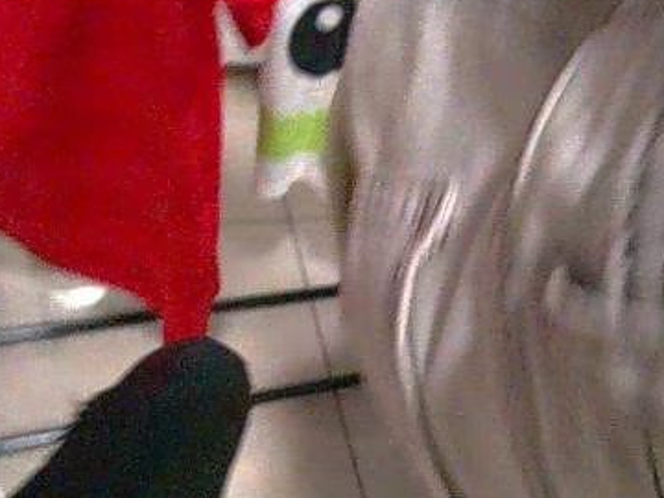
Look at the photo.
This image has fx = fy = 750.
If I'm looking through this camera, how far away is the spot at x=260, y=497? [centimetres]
81.9 centimetres
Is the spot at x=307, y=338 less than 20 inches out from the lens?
nope
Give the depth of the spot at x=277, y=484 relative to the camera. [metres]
0.829 metres
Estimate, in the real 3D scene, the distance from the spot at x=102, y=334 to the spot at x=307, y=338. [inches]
9.6 inches
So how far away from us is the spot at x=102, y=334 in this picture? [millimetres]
923 millimetres
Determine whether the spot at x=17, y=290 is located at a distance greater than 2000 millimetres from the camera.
nope
